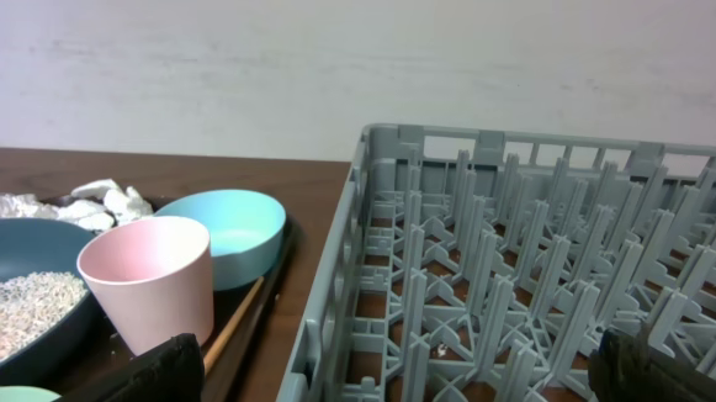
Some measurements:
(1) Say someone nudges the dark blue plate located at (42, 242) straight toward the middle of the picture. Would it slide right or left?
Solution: Right.
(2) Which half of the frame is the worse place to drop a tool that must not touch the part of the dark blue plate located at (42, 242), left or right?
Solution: Left.
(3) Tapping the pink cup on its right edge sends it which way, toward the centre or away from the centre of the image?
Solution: Away from the centre.
